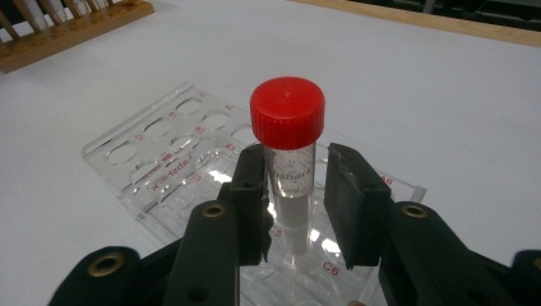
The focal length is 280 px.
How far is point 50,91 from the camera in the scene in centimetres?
33.0

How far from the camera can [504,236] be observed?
0.174 m

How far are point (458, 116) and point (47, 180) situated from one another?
365 millimetres

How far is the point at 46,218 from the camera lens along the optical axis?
0.208 m

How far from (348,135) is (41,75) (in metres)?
0.393

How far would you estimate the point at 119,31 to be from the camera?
43.8 centimetres

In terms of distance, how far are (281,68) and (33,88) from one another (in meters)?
0.304

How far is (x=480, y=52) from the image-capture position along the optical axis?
319 millimetres

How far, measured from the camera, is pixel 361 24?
1.283 ft

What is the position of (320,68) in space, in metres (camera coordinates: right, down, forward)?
(0.059, -0.098, 0.321)

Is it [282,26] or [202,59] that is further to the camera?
[282,26]

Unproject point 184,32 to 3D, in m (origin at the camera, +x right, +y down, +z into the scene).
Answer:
(-0.130, -0.182, 0.418)

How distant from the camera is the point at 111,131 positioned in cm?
27.1

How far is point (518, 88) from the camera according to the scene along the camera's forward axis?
0.889 ft

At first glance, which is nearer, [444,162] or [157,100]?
[444,162]

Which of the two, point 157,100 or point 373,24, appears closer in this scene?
point 157,100

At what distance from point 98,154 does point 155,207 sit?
4.8 centimetres
